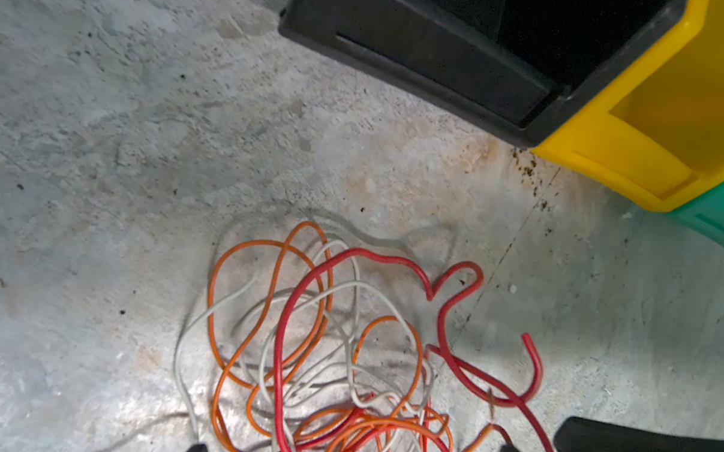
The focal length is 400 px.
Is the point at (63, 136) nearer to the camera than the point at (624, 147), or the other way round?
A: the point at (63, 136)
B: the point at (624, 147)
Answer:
A
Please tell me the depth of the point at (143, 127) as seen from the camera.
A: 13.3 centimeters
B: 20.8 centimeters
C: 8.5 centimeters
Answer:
A
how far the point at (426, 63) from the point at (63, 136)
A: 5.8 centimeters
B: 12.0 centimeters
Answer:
B
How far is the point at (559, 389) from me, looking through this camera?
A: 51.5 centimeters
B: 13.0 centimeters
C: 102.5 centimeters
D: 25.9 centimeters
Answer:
D
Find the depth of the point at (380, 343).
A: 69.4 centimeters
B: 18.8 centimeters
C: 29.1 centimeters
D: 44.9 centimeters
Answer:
B
